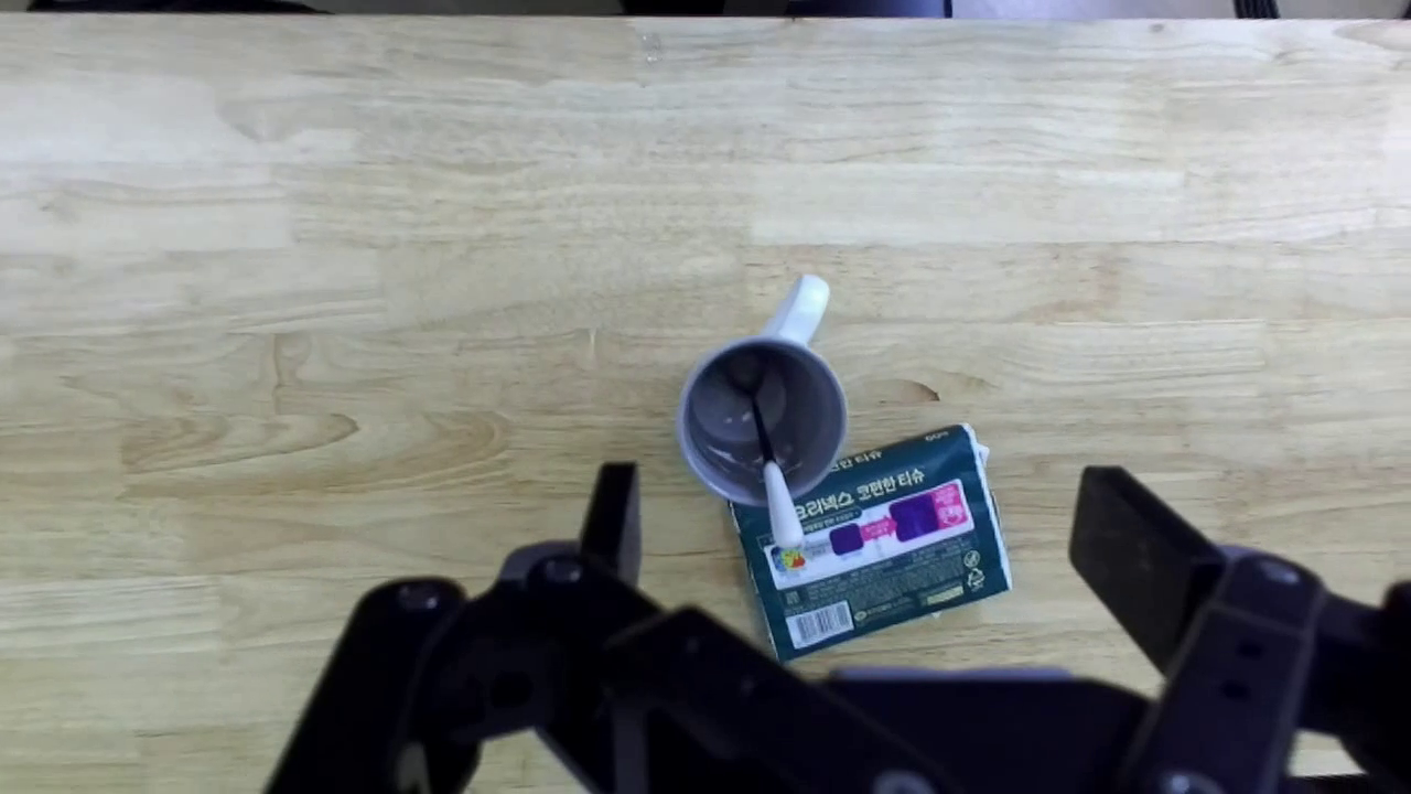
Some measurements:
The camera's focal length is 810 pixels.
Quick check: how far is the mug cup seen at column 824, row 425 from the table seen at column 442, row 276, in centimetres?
25.4 centimetres
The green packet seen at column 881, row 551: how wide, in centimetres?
Approximately 11.2 centimetres.
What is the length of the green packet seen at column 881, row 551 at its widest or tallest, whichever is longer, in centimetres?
My estimate is 15.8 centimetres.
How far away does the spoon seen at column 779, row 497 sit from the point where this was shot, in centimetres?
The depth is 38.2 centimetres.
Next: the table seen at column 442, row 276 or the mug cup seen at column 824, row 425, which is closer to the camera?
The mug cup is nearer.
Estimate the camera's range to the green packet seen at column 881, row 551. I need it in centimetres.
Estimated at 50.3 centimetres.
